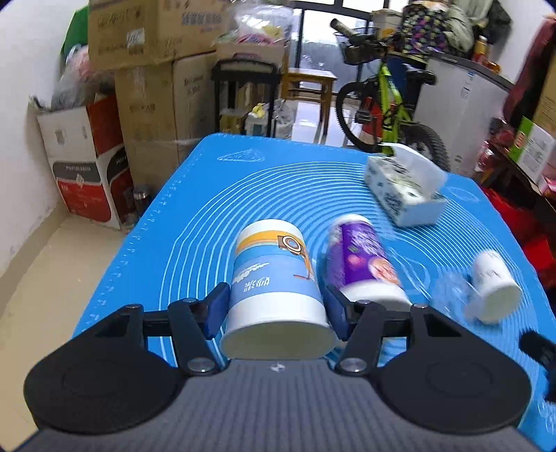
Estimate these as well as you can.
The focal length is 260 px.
<question>Identify the one closer to the camera: point column 479, row 196 or point column 180, row 121.</question>
<answer>point column 479, row 196</answer>
<question>What's the range from the camera to the blue mat near column 209, row 209? I need it in inches. Round it.</question>
<answer>14 inches</answer>
<question>How far from the camera would you say point column 480, row 144 is? I need it in inches. Round it.</question>
<answer>41 inches</answer>
<question>Does point column 111, row 296 sit beyond the 5.4 inches mark from the camera?</question>
<answer>yes</answer>
<question>From the camera's point of view, which is nearer: point column 238, row 59 or point column 318, row 44?</question>
<answer>point column 238, row 59</answer>
